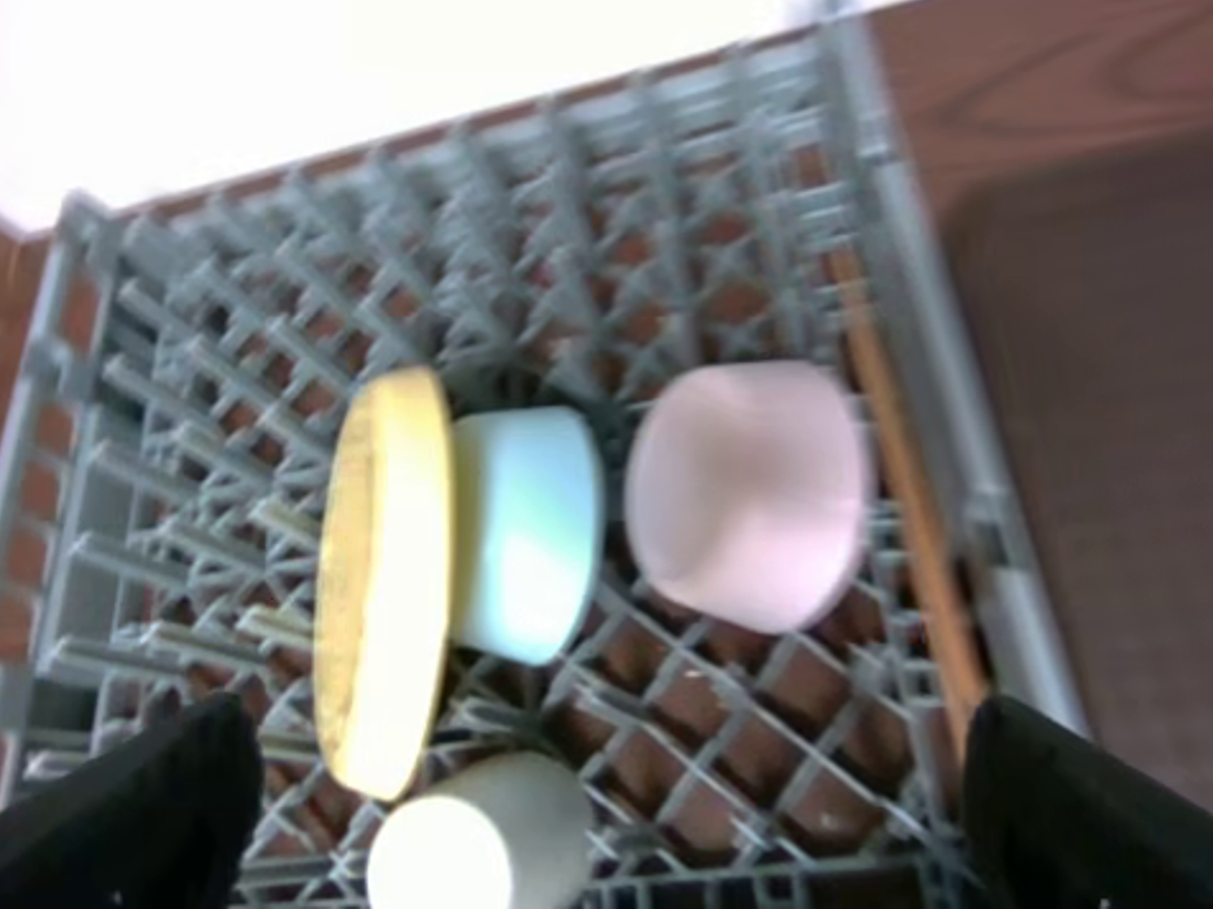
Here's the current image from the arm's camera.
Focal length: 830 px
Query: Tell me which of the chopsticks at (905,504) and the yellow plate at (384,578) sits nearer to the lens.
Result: yellow plate
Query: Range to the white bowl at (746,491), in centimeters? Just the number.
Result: 31.2
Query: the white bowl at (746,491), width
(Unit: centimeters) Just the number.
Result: 10.2
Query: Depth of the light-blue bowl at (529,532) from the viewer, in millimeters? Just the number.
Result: 328
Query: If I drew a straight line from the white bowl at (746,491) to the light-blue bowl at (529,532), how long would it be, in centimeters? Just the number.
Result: 8.6
